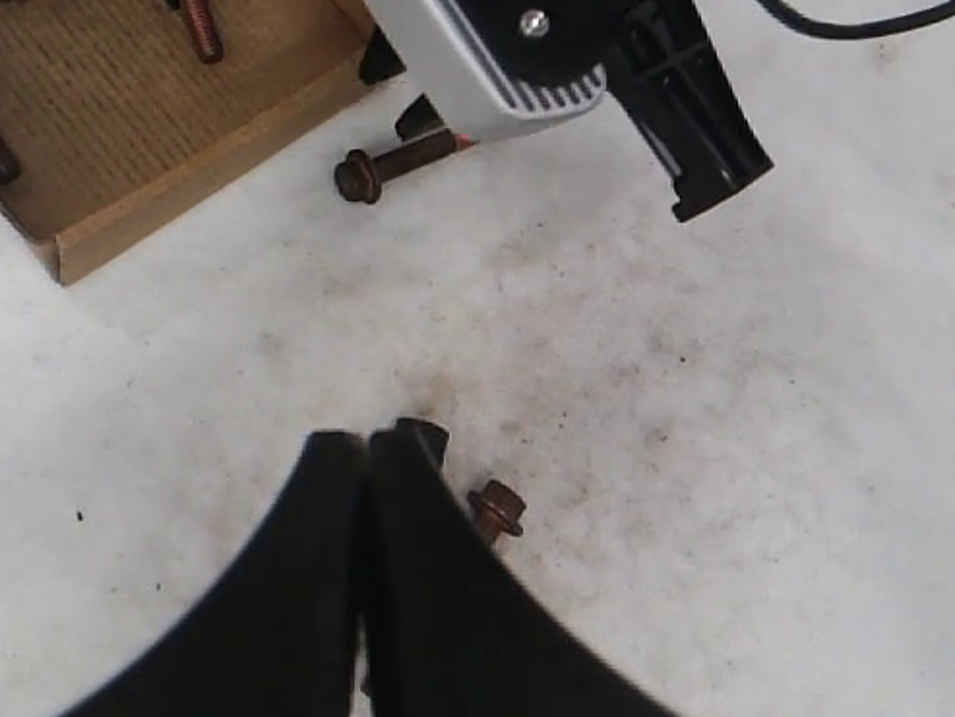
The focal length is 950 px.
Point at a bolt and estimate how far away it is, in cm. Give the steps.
Position in the image: (496, 506)
Endpoints: (488, 483), (507, 534)
Size in the image = √((507 − 488)² + (534 − 483)²) = 54 px
True size ≈ 1.6 cm
Depth = focal length × true size / size in the image = 950 × 1.6 / 54 = 28.1 cm
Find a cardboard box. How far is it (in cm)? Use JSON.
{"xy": [126, 132], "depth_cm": 33.6}
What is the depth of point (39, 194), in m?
0.320
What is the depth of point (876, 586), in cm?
33.5
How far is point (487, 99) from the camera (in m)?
0.164
